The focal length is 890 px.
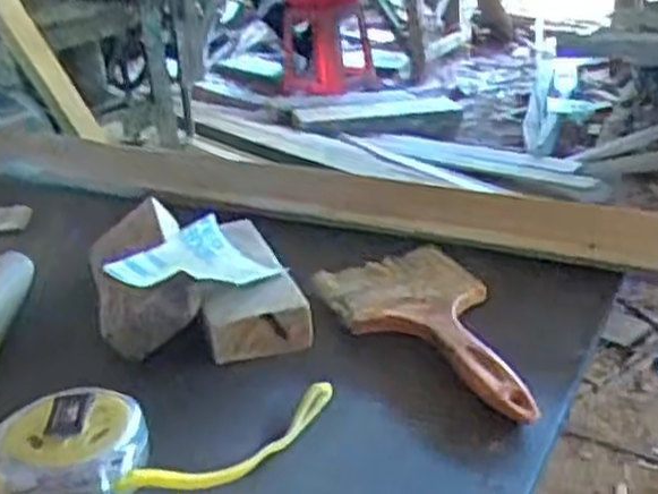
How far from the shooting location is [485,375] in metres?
0.45

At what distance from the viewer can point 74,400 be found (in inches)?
16.51

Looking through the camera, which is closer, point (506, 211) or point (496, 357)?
point (496, 357)

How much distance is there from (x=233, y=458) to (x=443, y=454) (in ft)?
0.33

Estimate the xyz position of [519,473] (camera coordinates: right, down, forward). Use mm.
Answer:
(85, 101, 396)

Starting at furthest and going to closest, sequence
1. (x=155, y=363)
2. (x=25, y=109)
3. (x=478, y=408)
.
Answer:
(x=25, y=109) > (x=155, y=363) > (x=478, y=408)

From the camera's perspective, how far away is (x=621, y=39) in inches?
88.39

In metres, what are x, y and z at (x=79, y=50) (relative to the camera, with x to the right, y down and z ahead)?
(-0.618, -0.488, 2.233)

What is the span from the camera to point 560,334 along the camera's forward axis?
0.51 meters

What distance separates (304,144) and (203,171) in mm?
2064

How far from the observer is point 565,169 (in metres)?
2.62

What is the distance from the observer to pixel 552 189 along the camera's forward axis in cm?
231.5

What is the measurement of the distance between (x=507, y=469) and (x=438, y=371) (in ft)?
0.27

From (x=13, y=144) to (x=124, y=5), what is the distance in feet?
5.06

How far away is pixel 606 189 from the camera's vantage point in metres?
2.53

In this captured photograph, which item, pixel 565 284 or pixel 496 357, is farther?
pixel 565 284

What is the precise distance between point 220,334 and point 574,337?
0.20 m

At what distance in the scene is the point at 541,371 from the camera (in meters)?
0.49

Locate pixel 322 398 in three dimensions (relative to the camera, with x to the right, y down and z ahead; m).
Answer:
(-0.003, 0.078, 0.461)

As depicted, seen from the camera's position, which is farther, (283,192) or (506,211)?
(283,192)

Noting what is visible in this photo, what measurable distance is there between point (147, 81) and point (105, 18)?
33.9 cm

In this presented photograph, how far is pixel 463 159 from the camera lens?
9.650 ft

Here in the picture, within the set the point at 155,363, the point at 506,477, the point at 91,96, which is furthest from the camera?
the point at 91,96
